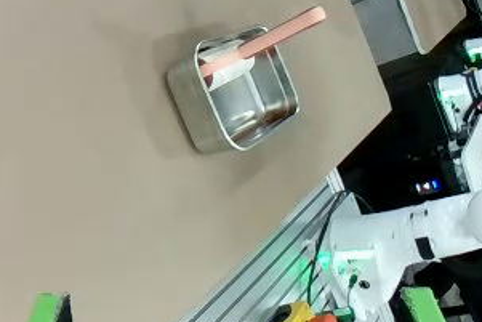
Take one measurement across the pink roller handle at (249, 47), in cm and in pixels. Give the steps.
Physical size ≈ 14.8 cm
Opposite edges: (200, 73), (323, 11)
Size in pixels = √((323 − 200)² + (73 − 11)²) = 138 px
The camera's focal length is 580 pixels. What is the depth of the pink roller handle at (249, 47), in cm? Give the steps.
Distance = focal length × physical size ÷ size in pixels = 580 × 14.8 ÷ 138 = 62.2 cm
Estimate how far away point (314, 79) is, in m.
0.931
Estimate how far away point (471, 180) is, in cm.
210.1
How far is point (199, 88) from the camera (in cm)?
60.6
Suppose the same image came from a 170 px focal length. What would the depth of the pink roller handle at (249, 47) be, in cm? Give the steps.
Distance = focal length × physical size ÷ size in pixels = 170 × 14.8 ÷ 138 = 18.2 cm
